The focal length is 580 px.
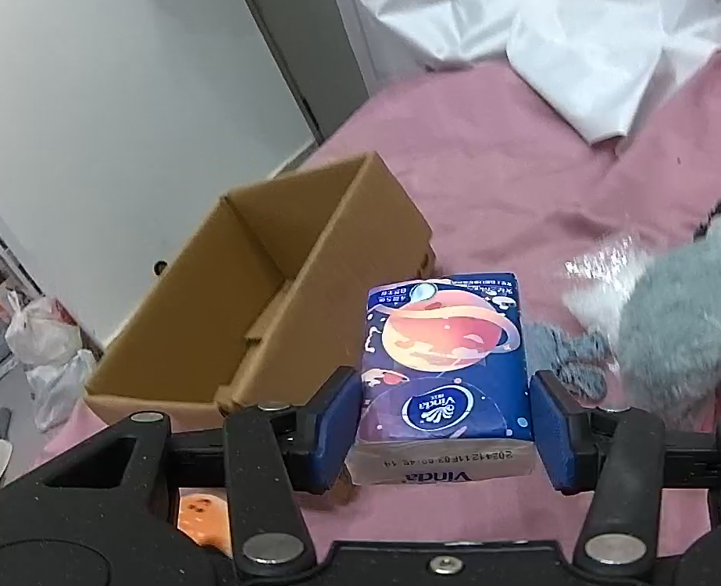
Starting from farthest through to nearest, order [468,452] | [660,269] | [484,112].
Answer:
[484,112]
[660,269]
[468,452]

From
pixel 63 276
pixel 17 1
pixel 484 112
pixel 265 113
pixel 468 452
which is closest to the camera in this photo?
pixel 468 452

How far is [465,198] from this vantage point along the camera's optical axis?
452mm

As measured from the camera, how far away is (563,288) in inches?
12.97

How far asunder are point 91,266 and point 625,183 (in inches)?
52.13

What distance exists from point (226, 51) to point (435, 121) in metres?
1.153

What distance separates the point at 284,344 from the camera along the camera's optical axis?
0.272m

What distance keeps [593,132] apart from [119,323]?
1320 millimetres

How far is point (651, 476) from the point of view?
7.0cm

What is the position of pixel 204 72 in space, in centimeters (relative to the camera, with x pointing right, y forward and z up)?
(-44.2, 147.5, 58.8)

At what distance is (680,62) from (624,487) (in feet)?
1.553

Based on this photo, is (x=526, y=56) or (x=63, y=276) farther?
(x=63, y=276)

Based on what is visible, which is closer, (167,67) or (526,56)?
(526,56)

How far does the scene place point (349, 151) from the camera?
2.025 ft

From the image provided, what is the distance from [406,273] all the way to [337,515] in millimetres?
151

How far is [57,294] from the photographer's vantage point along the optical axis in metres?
1.328

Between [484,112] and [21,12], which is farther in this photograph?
[21,12]

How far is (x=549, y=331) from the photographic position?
28.9 centimetres

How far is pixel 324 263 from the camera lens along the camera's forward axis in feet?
0.995

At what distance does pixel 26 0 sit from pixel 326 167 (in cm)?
120.7

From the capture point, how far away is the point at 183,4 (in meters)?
1.384

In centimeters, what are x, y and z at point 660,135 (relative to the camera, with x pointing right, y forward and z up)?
(22.0, 37.8, 11.5)

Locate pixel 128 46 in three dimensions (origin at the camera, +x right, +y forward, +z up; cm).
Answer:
(-61.2, 131.0, 60.4)
